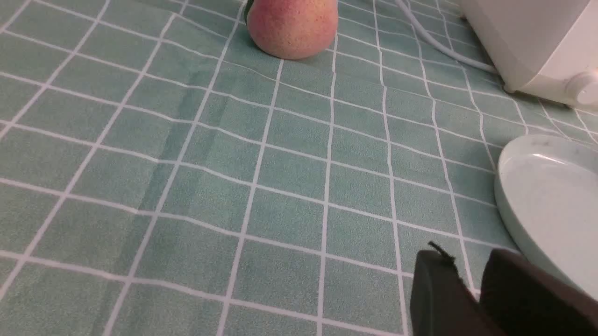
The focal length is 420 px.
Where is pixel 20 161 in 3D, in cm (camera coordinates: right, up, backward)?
(-13.5, 0.6, -20.3)

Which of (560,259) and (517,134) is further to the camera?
(517,134)

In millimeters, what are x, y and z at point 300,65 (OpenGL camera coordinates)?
(-1, 91, -354)

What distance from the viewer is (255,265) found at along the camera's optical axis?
0.213m

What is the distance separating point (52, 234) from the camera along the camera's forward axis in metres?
0.185

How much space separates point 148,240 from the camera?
201mm

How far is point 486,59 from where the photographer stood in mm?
470

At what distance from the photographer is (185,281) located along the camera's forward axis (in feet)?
0.637

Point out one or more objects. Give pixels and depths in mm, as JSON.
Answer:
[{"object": "plate", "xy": [551, 200], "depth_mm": 339}]

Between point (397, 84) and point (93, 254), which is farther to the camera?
point (397, 84)

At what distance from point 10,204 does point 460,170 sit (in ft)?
0.965

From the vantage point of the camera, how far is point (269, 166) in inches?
10.36

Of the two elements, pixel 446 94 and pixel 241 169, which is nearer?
pixel 241 169

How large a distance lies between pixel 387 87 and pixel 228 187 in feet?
0.672

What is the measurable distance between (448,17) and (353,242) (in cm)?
39.8

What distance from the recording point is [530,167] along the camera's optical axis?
1.162ft

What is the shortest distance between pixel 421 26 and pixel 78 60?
341 millimetres

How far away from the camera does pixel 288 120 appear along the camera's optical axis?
300 mm
